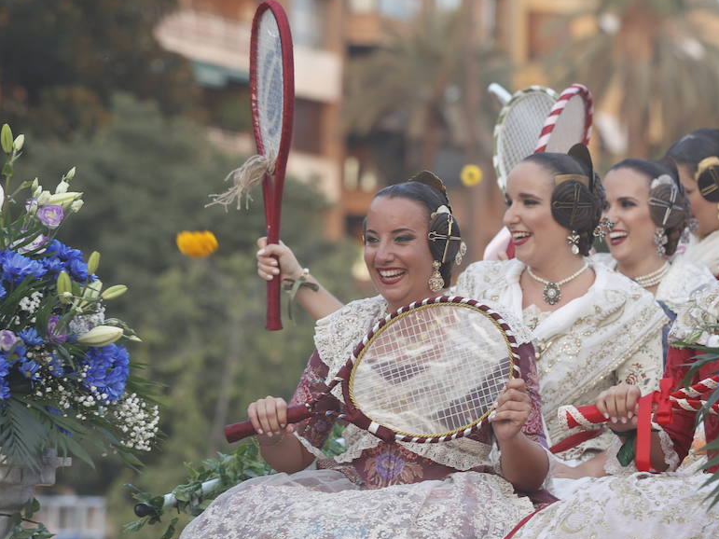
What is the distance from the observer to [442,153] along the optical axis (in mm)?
40539

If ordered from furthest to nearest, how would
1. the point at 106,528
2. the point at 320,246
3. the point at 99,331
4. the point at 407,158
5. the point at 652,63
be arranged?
1. the point at 407,158
2. the point at 652,63
3. the point at 320,246
4. the point at 106,528
5. the point at 99,331

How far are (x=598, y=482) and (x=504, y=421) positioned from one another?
1.21 feet

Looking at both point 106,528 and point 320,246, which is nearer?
point 106,528

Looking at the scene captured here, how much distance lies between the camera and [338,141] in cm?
4321

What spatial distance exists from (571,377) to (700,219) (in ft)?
6.66

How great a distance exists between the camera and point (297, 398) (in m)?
6.12

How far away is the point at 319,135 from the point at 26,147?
20.3 m

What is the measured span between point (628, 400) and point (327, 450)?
1479mm

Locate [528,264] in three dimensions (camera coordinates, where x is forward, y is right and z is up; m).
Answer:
(7.01, 0.69, 0.02)

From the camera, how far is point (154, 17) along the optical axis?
84.0 ft

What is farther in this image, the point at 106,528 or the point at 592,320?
the point at 106,528

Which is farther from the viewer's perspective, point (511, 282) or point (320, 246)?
point (320, 246)

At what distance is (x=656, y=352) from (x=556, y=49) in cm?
2936

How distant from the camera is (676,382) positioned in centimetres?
588

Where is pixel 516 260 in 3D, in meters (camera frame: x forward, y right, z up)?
(7.26, 0.67, 0.04)

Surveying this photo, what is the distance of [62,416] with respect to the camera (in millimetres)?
5637

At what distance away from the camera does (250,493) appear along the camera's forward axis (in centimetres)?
574

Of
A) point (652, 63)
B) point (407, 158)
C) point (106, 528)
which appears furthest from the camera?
point (407, 158)

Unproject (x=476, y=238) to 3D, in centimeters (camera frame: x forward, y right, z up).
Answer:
(3408, 232, 62)

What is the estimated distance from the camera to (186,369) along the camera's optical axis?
22.6 meters

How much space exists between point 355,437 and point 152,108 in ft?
62.0

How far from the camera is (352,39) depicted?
4438cm
